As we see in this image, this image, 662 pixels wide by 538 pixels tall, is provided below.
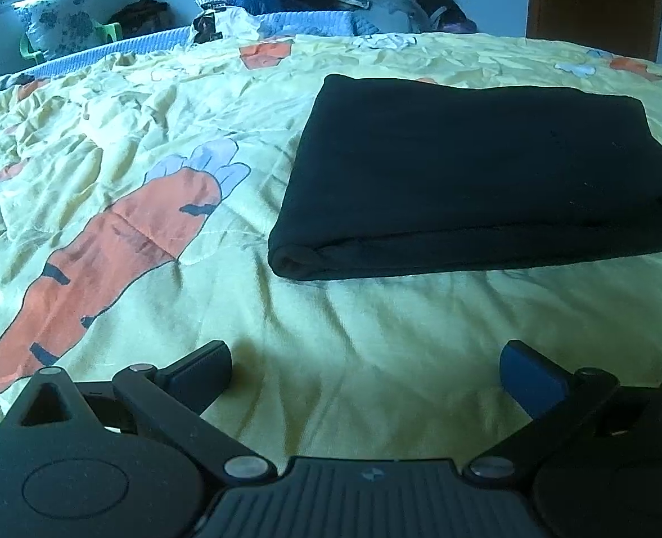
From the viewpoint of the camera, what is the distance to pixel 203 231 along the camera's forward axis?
0.723 feet

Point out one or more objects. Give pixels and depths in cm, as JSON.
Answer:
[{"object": "yellow carrot-print bedspread", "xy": [95, 151], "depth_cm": 32.9}, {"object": "black pants", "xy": [467, 174], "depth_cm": 20.8}]

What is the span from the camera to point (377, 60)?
18.89 inches

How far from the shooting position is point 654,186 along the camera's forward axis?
17.4 cm

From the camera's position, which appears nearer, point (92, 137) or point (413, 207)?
point (413, 207)

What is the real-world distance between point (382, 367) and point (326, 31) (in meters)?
0.961

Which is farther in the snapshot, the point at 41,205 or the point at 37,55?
the point at 37,55

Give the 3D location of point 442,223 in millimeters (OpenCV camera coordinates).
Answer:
(47, -19, 171)

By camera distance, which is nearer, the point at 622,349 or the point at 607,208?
the point at 622,349

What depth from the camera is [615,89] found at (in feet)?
1.247

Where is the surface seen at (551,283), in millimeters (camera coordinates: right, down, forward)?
(97, 7, 167)

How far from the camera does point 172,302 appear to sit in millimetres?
181

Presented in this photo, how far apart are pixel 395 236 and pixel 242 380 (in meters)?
0.085

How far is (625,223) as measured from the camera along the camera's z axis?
16.8 cm

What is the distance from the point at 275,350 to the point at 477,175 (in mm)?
136

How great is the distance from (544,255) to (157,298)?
178 mm

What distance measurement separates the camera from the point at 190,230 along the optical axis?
8.80 inches

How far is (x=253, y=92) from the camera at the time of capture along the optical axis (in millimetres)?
408
